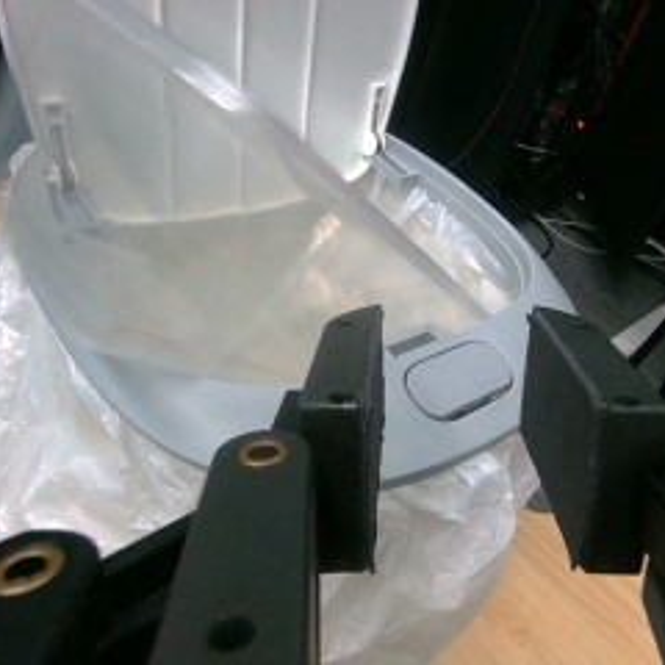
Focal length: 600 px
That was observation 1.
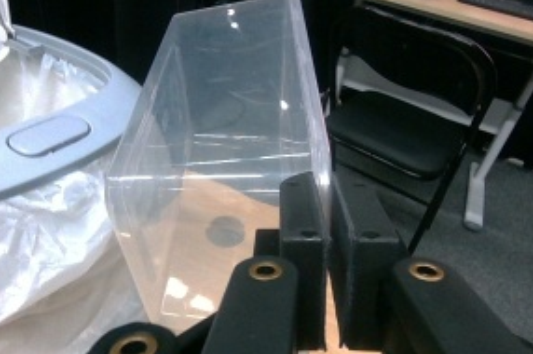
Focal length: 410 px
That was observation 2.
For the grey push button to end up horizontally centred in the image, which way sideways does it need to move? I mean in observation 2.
right
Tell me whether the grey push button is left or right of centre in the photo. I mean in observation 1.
right
